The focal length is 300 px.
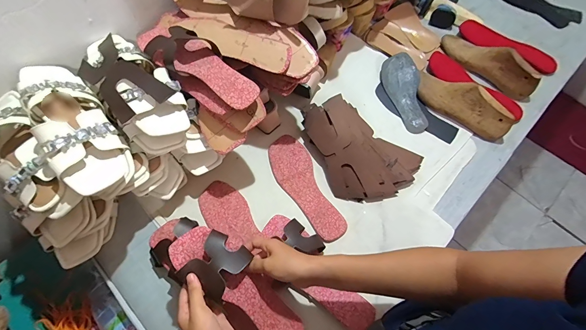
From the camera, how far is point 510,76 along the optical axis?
708 mm

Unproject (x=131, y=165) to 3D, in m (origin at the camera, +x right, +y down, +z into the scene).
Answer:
(-0.259, 0.000, 0.477)

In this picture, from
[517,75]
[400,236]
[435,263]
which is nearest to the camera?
[435,263]

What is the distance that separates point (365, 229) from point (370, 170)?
0.382 feet

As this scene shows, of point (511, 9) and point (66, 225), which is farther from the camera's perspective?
point (511, 9)

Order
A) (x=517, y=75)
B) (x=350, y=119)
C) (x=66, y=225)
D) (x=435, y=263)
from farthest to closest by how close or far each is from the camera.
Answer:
1. (x=517, y=75)
2. (x=350, y=119)
3. (x=66, y=225)
4. (x=435, y=263)

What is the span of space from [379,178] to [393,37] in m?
0.446

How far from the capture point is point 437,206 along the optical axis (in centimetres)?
59.5

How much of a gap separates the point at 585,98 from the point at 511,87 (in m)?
1.311

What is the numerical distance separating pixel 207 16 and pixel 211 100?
173mm

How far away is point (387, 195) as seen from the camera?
58.6 cm

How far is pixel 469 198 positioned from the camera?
0.599 metres

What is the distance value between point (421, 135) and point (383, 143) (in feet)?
0.316

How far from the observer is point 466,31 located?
2.629 feet

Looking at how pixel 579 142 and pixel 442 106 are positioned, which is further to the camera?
pixel 579 142

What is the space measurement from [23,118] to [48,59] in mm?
132

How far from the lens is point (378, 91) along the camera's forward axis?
0.717m

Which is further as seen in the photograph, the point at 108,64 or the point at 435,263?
the point at 108,64

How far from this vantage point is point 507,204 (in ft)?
4.640

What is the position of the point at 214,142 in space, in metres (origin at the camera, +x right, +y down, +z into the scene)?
(-0.138, -0.039, 0.525)

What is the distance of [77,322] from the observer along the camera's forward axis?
2.006 feet

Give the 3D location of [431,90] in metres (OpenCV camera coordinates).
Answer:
(0.319, -0.170, 0.685)

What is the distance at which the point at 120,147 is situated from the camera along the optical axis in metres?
0.452
